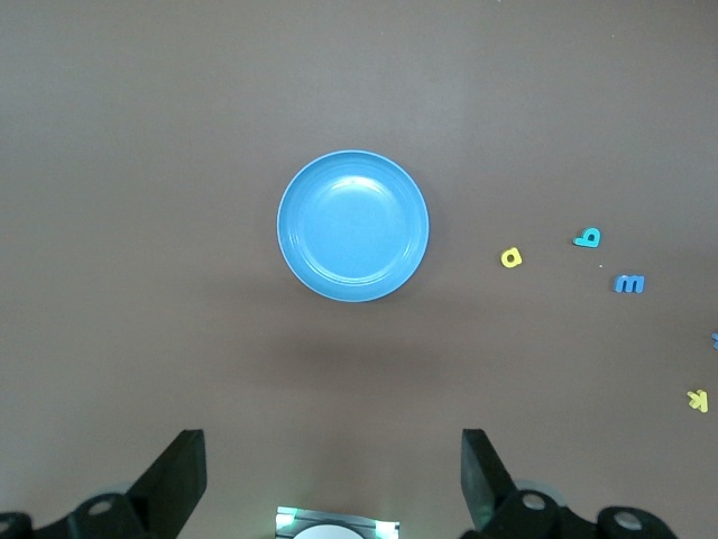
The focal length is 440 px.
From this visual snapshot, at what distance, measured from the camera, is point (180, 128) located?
571 millimetres

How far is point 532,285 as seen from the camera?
0.601m

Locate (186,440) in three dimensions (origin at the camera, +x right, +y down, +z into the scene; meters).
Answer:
(-0.056, 0.053, 0.139)

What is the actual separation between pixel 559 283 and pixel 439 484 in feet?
1.162

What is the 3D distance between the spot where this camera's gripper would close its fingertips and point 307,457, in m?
0.550

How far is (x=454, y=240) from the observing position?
0.591 metres

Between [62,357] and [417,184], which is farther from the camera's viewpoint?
[62,357]

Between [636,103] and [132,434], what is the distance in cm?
85.0

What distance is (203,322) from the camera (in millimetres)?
625

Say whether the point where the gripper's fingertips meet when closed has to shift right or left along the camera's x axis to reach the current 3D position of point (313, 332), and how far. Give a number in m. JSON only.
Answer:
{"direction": "left", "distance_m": 0.060}

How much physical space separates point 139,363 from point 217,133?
1.160 feet

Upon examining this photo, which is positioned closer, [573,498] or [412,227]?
[412,227]

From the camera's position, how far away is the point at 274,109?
0.563m

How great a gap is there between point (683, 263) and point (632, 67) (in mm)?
268

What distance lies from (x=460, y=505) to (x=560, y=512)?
65.9 centimetres

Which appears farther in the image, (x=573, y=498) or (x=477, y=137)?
(x=573, y=498)

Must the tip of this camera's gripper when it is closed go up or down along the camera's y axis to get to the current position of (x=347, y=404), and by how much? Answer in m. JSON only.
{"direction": "down", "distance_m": 0.131}

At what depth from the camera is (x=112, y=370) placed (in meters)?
0.644

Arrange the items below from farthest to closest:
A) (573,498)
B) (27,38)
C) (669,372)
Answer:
(573,498)
(669,372)
(27,38)

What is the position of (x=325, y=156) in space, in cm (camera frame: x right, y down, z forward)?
(-4.6, -14.9, 55.0)

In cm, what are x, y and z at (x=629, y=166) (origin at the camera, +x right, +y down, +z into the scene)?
(35.1, -14.1, 56.5)

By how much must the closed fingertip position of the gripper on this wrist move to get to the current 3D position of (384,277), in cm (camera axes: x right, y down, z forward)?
(4.0, -5.8, 42.5)

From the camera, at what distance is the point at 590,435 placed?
64.4 centimetres

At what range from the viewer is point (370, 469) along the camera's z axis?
0.666 m

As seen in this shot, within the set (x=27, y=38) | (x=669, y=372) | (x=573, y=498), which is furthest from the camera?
(x=573, y=498)

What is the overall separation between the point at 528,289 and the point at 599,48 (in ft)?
1.034

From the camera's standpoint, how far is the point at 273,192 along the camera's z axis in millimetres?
585
